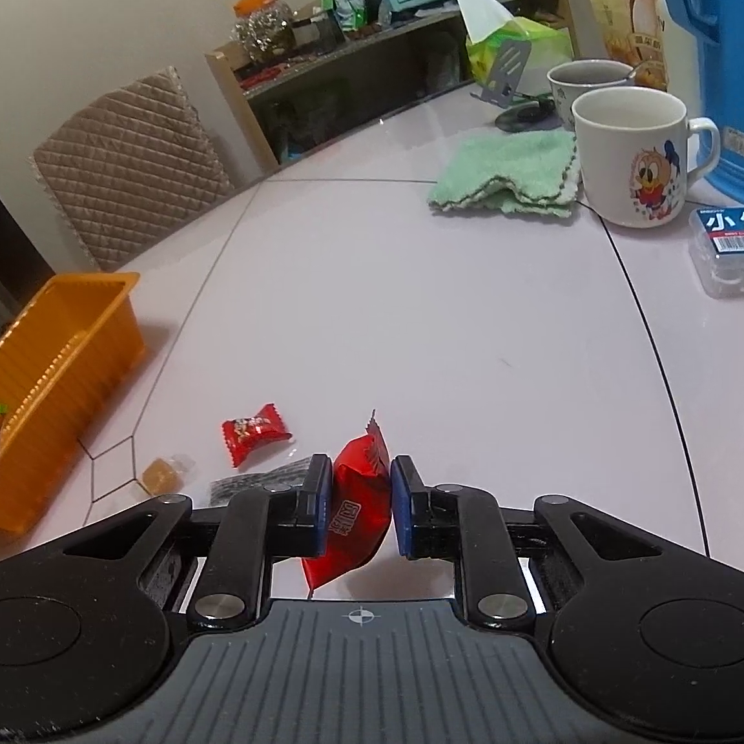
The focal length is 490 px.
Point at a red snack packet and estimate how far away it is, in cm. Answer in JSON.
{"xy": [245, 433], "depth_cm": 28.2}
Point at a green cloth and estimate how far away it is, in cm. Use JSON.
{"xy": [528, 171], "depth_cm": 35.3}
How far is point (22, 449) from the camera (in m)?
0.309
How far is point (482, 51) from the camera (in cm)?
52.2
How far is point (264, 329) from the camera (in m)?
0.378
